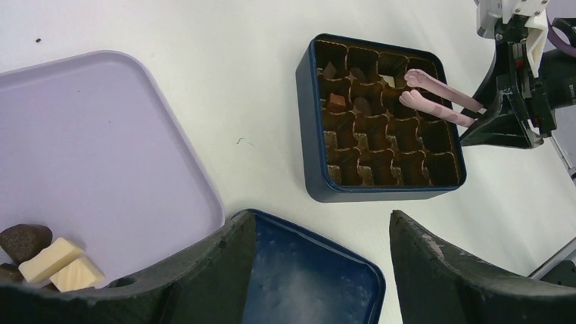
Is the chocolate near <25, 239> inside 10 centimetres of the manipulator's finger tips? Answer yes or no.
no
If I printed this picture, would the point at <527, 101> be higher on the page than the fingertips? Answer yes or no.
yes
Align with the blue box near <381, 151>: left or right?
right
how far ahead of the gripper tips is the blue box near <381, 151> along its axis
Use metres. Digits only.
0.177
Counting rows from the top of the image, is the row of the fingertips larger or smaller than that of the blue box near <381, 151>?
larger
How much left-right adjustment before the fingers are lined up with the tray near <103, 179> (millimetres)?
left: 201
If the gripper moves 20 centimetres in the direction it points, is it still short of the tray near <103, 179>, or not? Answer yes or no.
no
